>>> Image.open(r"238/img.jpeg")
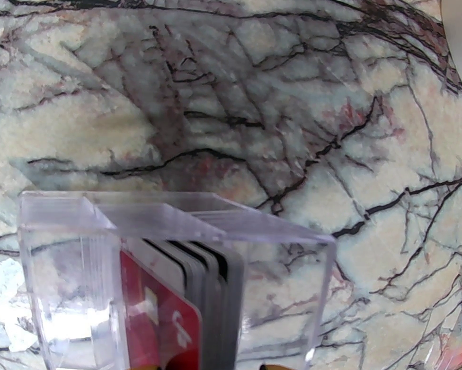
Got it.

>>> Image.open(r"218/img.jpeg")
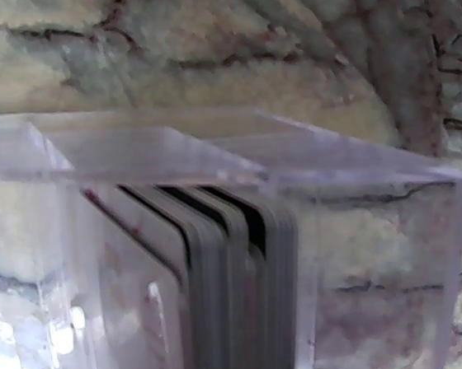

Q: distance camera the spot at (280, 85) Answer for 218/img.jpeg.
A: Roughly 0.14 m from the viewpoint.
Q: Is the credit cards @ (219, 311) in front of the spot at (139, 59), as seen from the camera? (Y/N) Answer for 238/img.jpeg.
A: Y
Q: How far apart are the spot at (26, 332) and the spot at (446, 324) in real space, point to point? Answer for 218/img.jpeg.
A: Just about 0.13 m.
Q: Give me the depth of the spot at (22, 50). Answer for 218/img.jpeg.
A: The depth is 0.13 m.
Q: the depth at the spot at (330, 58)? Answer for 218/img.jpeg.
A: It's about 0.14 m away.
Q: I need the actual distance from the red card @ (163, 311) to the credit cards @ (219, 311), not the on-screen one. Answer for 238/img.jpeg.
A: Close to 0.02 m.
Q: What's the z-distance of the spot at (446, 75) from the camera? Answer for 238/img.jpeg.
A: Around 0.19 m.
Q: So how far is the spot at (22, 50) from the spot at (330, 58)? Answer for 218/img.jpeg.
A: My estimate is 0.08 m.
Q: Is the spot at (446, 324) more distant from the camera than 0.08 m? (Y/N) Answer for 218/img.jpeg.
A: Y
